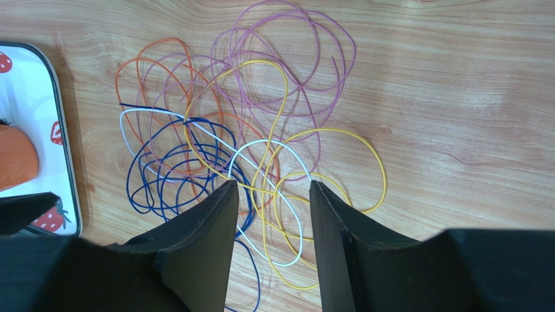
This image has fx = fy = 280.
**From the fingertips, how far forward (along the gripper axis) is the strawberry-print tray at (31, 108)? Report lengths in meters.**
0.196 metres

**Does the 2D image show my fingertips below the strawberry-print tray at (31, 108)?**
yes

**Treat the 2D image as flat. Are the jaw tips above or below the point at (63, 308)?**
above

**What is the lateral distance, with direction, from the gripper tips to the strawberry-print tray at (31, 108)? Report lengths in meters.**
0.319 metres left

